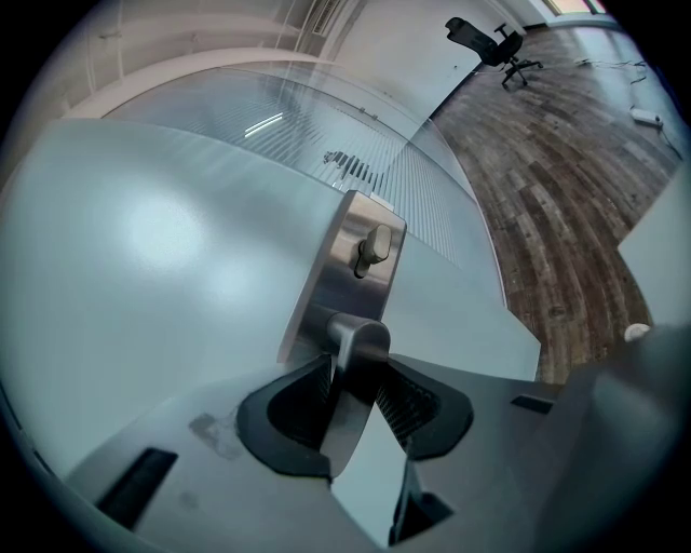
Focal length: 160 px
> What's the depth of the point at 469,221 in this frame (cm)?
82.3 centimetres
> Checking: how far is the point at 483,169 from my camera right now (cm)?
113.7 centimetres
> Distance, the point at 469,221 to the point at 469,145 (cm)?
157.7 centimetres
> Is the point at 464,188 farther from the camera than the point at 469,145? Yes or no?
no
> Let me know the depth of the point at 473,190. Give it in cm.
121.2 centimetres
